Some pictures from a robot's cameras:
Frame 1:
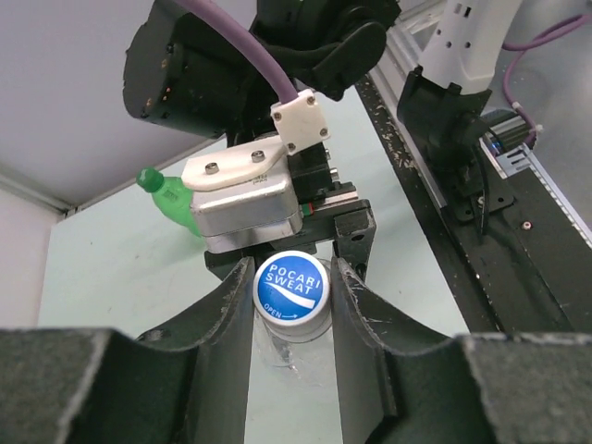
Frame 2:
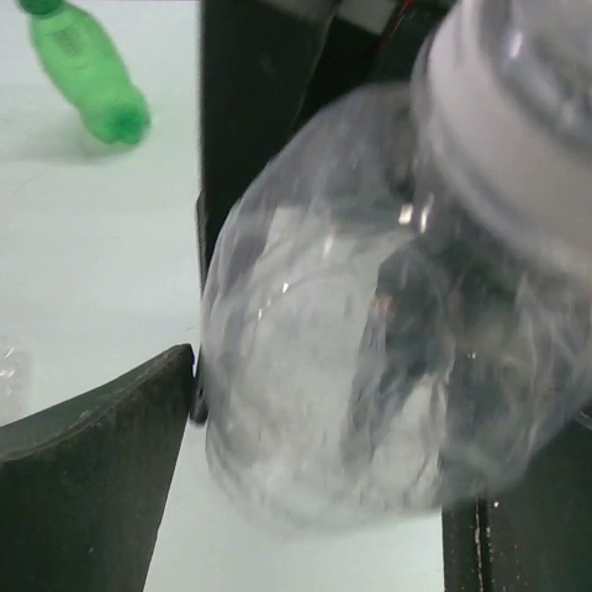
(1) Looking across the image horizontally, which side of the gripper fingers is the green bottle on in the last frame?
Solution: left
